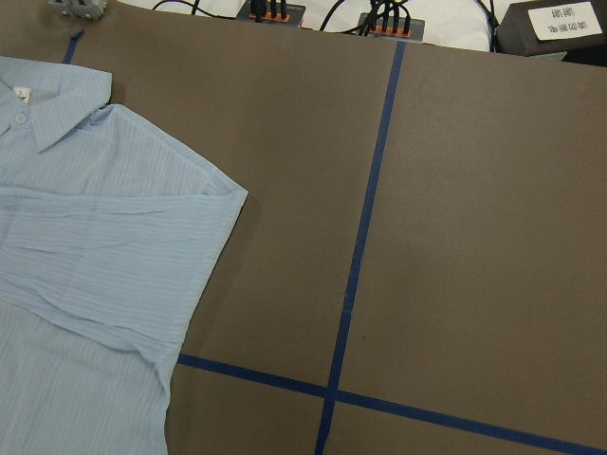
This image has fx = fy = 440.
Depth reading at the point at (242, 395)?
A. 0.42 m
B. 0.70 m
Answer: A
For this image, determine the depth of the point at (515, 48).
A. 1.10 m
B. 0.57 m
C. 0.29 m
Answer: B
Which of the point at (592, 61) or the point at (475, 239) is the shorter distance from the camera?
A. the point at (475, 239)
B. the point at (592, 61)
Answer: A
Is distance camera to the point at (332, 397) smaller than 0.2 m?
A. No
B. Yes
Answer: A
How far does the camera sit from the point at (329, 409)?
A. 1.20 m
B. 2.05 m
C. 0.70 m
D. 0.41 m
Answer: D
